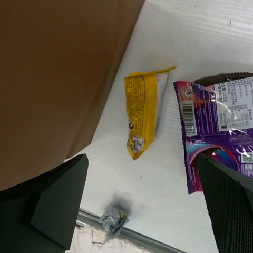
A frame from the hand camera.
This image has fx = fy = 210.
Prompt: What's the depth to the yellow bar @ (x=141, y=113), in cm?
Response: about 22.5cm

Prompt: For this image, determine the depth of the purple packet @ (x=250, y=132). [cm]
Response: about 18.4cm

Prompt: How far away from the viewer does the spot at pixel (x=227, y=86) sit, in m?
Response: about 0.180m

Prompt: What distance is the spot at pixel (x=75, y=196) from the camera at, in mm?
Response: about 126mm

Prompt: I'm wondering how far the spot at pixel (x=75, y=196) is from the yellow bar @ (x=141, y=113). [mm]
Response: about 123mm

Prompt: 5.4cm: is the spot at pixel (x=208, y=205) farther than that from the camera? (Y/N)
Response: Y

